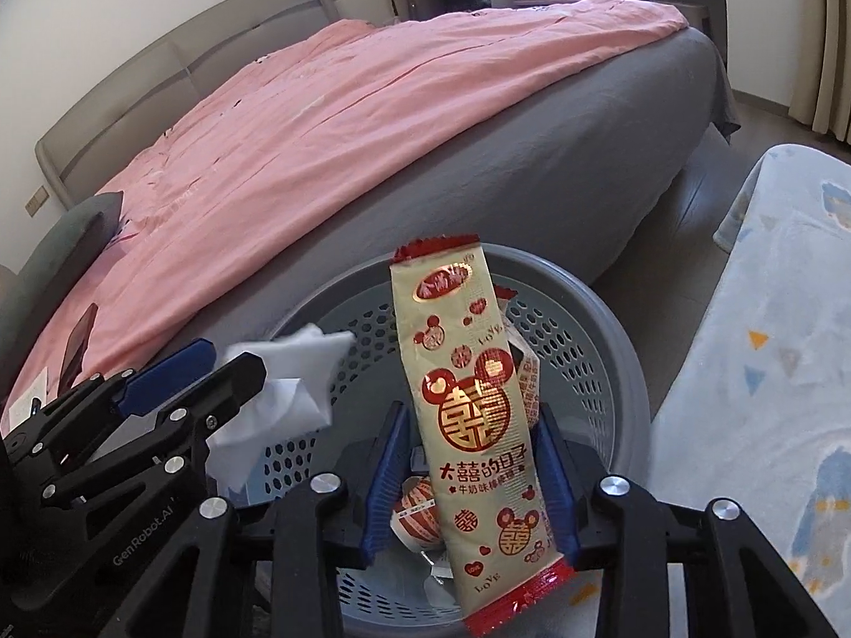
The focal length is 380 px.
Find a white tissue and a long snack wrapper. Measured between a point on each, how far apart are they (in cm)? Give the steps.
White tissue: pixel (291, 406), depth ~ 16.2 cm
Long snack wrapper: pixel (506, 561), depth ~ 10.1 cm
Gap across the image ~ 10.1 cm
Depth gap = 16.2 - 10.1 = 6.1 cm
Total distance = sqrt(gap across the image**2 + depth gap**2) = sqrt(10.1**2 + 6.1**2) = 11.8 cm
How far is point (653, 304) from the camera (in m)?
0.777
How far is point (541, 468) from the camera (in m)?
0.099
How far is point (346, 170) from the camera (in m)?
0.324
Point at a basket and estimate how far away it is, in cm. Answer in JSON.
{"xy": [395, 612], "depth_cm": 16.4}
